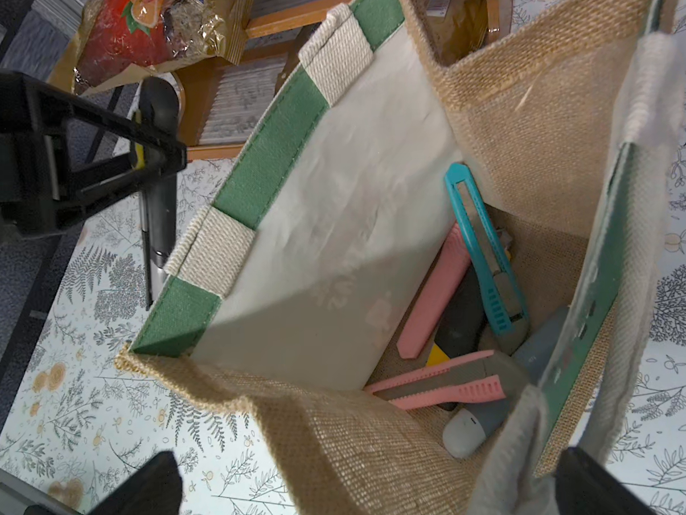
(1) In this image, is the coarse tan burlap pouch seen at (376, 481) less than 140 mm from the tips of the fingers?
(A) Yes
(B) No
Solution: A
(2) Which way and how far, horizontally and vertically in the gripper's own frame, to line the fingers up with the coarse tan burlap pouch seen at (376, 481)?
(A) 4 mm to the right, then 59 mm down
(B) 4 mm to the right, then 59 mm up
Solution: A
